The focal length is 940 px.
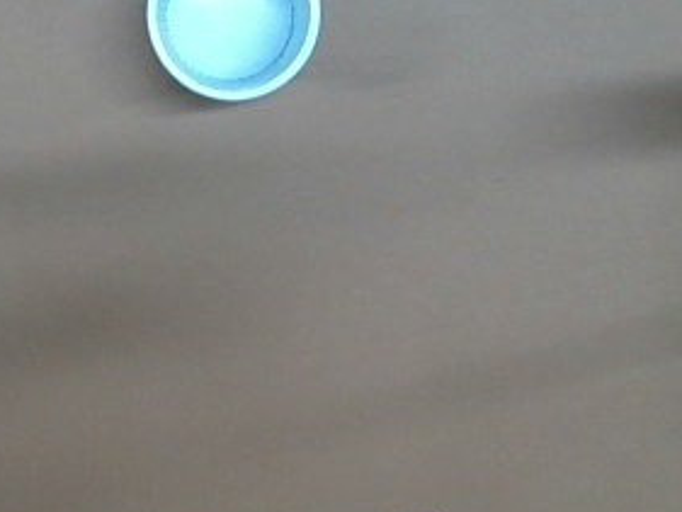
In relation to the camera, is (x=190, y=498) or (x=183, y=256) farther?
(x=190, y=498)

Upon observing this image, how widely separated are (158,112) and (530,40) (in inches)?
9.28

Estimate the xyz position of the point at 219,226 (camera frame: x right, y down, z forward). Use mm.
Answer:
(-79, -19, 607)

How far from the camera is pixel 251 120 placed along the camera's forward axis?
1.942 ft

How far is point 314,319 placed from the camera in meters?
0.630

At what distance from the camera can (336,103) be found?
0.596m

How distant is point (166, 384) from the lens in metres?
0.630

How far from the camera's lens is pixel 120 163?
0.588 m

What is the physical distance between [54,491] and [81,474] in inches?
0.92

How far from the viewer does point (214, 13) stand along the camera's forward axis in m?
0.563

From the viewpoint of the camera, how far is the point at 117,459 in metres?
0.639

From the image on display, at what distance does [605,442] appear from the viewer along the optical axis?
678 millimetres

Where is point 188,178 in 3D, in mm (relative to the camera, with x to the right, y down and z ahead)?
(-99, -50, 596)

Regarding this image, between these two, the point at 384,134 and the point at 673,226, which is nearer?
the point at 384,134

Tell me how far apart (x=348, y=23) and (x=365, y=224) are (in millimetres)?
129

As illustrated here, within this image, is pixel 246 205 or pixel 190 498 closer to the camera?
pixel 246 205

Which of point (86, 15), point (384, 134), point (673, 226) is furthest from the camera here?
point (673, 226)

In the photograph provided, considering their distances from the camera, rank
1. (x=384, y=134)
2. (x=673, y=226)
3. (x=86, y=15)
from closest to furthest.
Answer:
1. (x=86, y=15)
2. (x=384, y=134)
3. (x=673, y=226)

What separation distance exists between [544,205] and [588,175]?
0.032 meters

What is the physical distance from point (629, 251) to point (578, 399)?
0.105 meters

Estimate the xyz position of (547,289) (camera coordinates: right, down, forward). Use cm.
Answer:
(13.1, 2.1, 64.5)

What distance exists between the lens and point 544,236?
0.635 m

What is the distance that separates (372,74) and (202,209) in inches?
5.43
